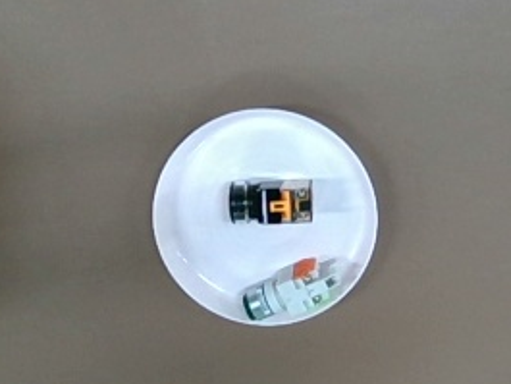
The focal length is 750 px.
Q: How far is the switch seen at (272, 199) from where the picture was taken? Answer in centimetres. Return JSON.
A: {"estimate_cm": 59}
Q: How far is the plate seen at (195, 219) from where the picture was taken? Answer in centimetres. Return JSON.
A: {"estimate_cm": 63}
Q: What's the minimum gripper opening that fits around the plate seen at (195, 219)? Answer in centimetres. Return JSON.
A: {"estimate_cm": 18}
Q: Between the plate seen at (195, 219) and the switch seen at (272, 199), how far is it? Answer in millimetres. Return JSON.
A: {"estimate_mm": 79}
